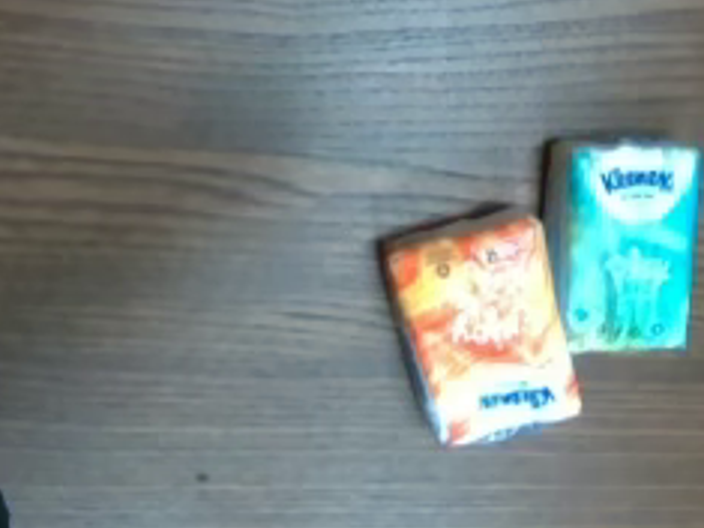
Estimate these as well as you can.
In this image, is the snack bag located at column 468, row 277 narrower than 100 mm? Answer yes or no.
Yes.
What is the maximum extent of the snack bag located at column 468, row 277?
About 77 mm.
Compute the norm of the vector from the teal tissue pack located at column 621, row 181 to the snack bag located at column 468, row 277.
About 62 mm.
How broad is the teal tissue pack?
About 51 mm.
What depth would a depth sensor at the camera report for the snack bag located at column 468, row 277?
About 325 mm.
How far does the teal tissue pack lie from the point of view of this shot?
About 335 mm.
